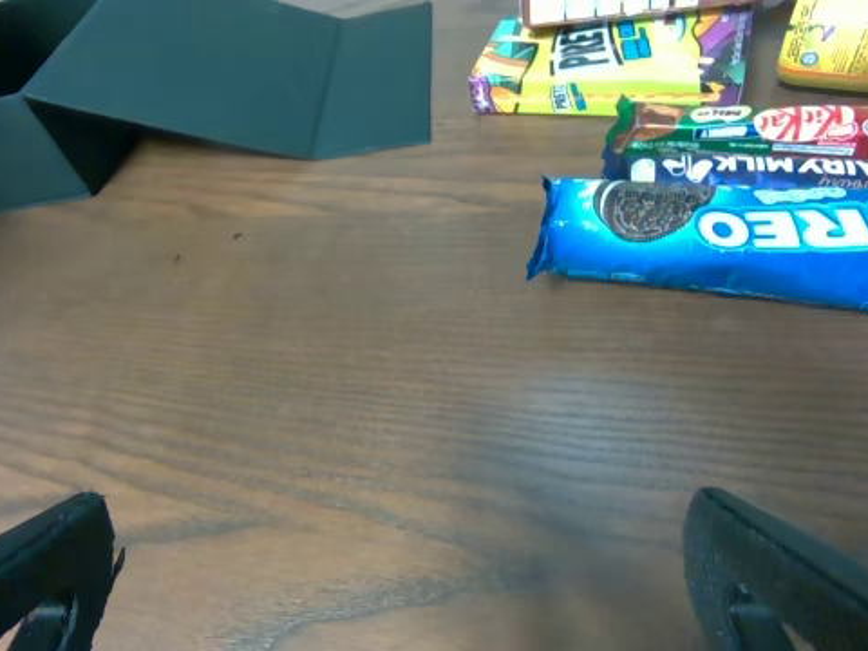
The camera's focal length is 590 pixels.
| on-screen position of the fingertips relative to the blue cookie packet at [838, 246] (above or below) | below |
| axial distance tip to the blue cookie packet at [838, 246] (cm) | 13.6 |
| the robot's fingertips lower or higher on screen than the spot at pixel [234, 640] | higher |
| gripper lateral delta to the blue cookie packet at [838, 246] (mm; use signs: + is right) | 164 |
